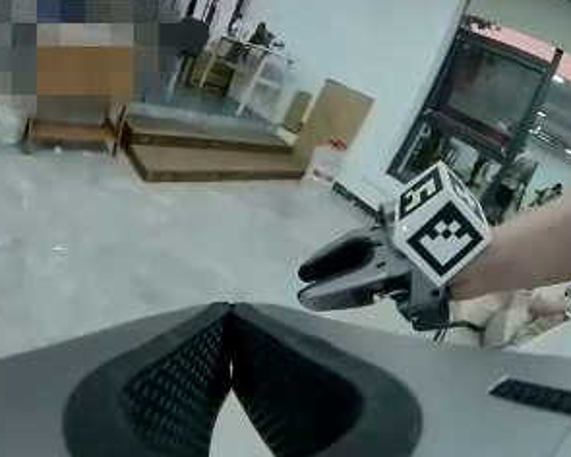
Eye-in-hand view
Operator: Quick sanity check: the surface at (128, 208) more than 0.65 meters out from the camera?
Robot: Yes.
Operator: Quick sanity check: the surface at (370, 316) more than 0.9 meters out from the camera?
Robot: Yes.
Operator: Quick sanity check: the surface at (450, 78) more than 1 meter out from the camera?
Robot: Yes.
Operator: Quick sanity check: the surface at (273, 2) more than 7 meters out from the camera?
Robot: No.
